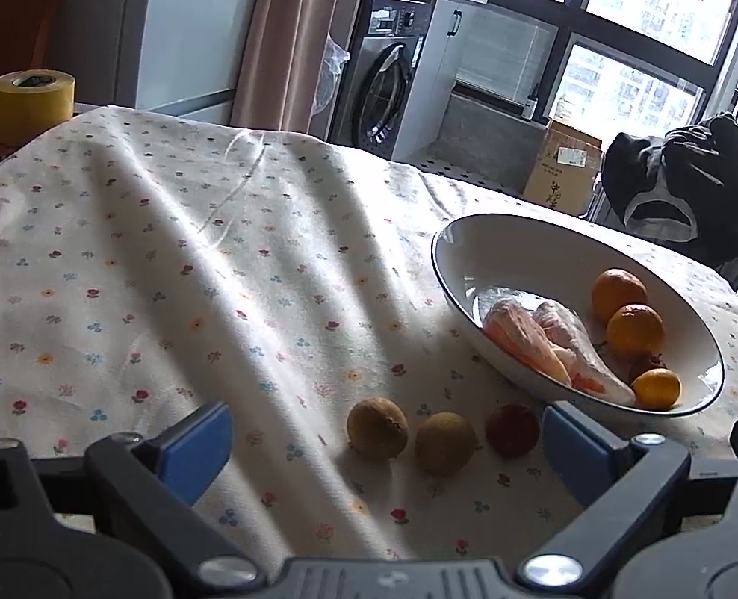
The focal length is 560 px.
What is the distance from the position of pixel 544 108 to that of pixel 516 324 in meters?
2.707

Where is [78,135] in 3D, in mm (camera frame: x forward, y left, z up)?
(401, 242, 133)

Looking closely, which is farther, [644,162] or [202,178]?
[644,162]

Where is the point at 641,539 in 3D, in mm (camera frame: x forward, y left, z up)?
(70, -40, -36)

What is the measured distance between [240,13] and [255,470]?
1.111 meters

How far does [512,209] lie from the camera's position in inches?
20.71

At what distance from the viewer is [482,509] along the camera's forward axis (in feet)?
0.749

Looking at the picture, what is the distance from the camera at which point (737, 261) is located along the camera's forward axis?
3.787 feet

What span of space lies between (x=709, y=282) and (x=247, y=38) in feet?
3.416

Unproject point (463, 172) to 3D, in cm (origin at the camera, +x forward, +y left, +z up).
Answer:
(276.4, -48.1, 65.0)

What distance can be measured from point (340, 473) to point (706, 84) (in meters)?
2.847

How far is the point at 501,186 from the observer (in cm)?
274.8

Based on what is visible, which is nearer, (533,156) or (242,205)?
(242,205)

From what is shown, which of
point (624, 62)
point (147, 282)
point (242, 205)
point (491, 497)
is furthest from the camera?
point (624, 62)

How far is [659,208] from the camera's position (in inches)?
45.68

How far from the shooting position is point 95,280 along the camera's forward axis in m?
0.286

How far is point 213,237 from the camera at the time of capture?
13.99 inches

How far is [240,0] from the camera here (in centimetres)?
103.5

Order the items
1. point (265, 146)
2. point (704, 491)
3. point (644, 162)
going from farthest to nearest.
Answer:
1. point (644, 162)
2. point (265, 146)
3. point (704, 491)

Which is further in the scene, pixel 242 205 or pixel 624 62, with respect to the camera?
pixel 624 62

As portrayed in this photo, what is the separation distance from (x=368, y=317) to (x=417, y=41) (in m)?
1.959

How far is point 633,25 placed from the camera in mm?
2289

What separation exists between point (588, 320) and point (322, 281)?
19.3cm
